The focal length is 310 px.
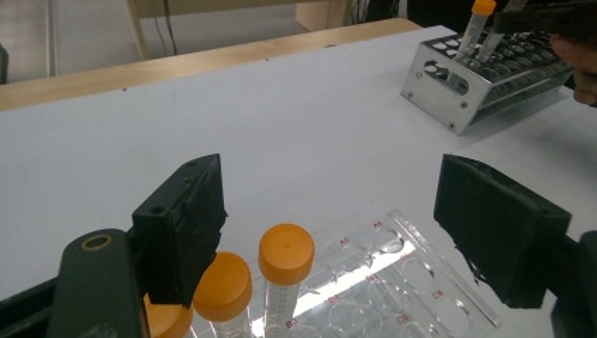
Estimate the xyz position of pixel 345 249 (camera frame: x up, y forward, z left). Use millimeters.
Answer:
(-45, 168, -27)

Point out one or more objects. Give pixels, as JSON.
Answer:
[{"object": "clear rack", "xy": [394, 282]}]

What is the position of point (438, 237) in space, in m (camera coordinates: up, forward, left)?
(-0.060, 0.261, -0.122)

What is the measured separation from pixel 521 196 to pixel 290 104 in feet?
1.06

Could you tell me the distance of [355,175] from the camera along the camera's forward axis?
1.000 feet

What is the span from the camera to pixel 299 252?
0.11 meters

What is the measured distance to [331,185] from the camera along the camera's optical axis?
0.962 ft

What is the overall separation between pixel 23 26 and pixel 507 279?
272.9cm

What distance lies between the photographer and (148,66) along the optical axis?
1.475ft

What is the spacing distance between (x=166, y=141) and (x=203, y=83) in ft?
0.38

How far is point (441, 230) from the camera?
0.27 m

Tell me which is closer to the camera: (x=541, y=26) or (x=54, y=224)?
(x=54, y=224)

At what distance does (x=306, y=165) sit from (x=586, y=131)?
0.38 m

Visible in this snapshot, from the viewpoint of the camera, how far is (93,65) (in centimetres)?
167.2

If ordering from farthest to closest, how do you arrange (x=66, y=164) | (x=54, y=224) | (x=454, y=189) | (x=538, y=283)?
(x=66, y=164), (x=54, y=224), (x=454, y=189), (x=538, y=283)

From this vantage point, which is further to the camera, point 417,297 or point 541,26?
point 541,26

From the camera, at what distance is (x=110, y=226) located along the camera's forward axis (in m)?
0.24

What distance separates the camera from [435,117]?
0.38 meters
